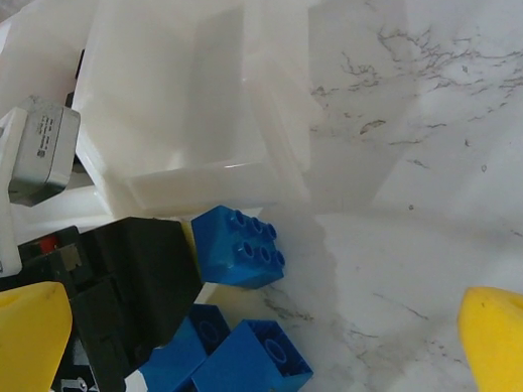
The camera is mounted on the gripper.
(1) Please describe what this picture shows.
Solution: The picture shows several toy building bricks beside a black object, a small metallic component and pale translucent containers on a marbled surface, with two gripper fingertips at the edges.
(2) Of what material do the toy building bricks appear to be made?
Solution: They appear to be made of plastic.
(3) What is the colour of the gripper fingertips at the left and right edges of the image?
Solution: Bright yellow.
(4) What left-right shift would put the TCP in line with the blue legos at <240, 246>? Measure in centimeters. Tell me briefly.
Solution: Approximately 1.2 cm left.
